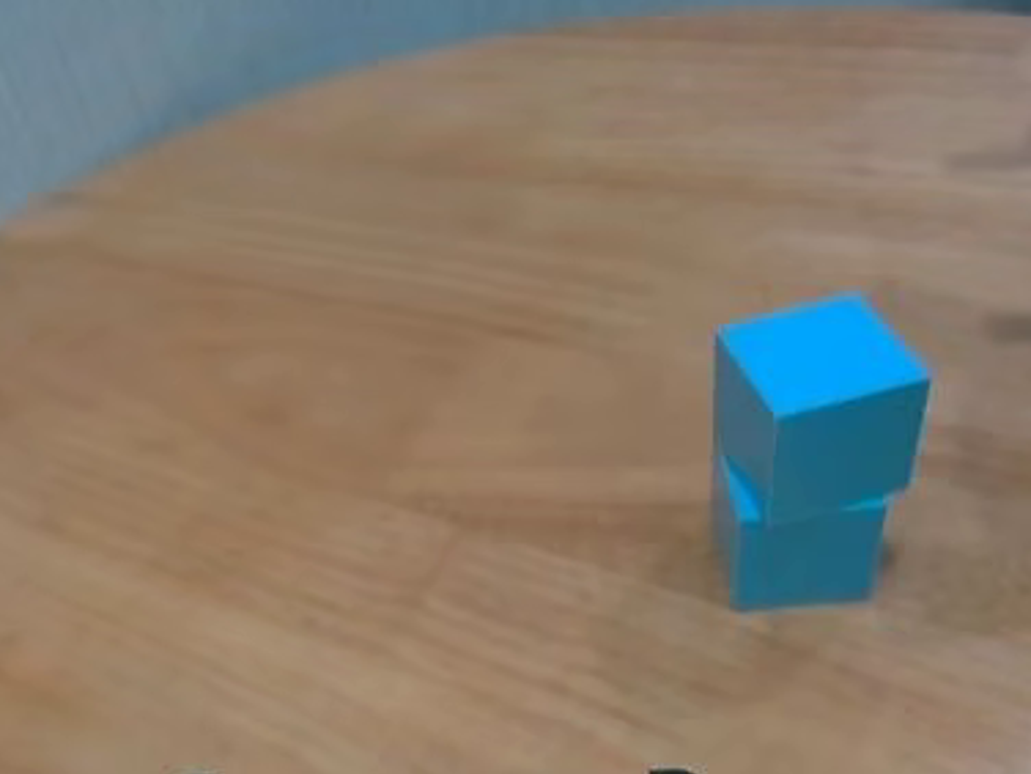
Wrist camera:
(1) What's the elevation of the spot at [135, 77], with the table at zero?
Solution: approx. 2.5 centimeters
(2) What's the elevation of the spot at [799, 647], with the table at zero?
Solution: approx. 0.0 centimeters
